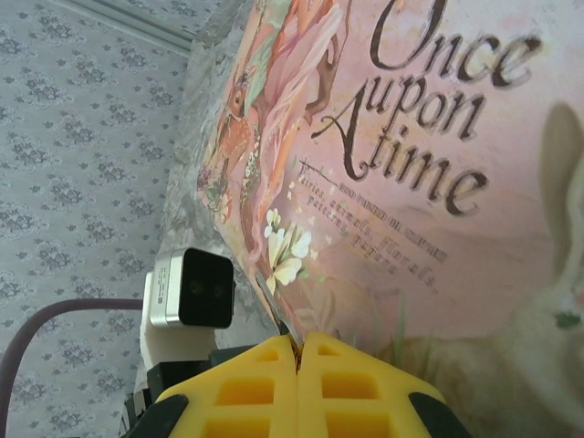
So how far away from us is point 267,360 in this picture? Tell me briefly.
Roughly 0.08 m.

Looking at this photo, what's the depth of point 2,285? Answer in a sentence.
It's roughly 0.58 m from the lens.

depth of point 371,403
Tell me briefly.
Roughly 0.06 m.

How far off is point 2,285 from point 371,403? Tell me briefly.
Straight line: 0.72 m.

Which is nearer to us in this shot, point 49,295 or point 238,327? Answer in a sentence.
The nearer one is point 238,327.

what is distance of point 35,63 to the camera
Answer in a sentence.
The depth is 0.60 m.

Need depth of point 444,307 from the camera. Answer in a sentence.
Its depth is about 0.08 m.

